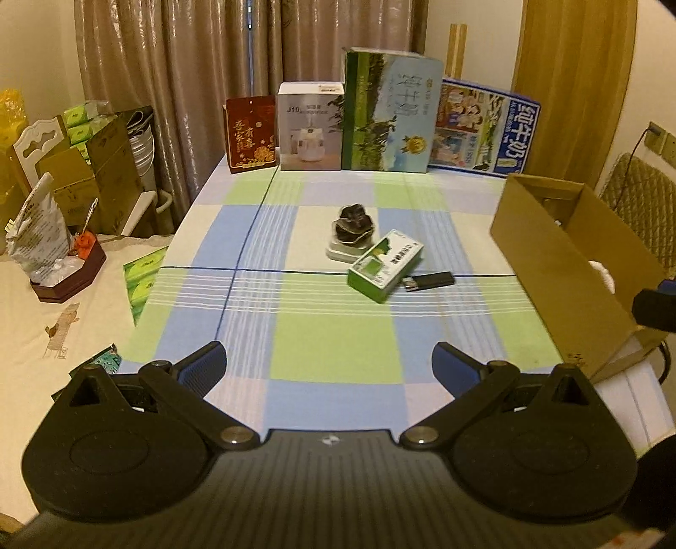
<question>Where along the depth axis is the black lighter-like stick near (430,281), counting from the camera?
1) 80 cm
2) 43 cm
3) 24 cm
4) 13 cm</question>
<answer>2) 43 cm</answer>
<question>What's the spatial distance between the black lighter-like stick near (430,281) and the open cardboard box near (566,254)?
1) 20 cm
2) 31 cm</question>
<answer>1) 20 cm</answer>
<question>Which is closer to where the photo was taken from, point (256,278) or point (79,185)?
1) point (256,278)
2) point (79,185)</question>
<answer>1) point (256,278)</answer>
<question>checking depth order, point (361,10) or the open cardboard box near (566,254) nearer the camera?
1) point (361,10)
2) the open cardboard box near (566,254)</question>
<answer>2) the open cardboard box near (566,254)</answer>
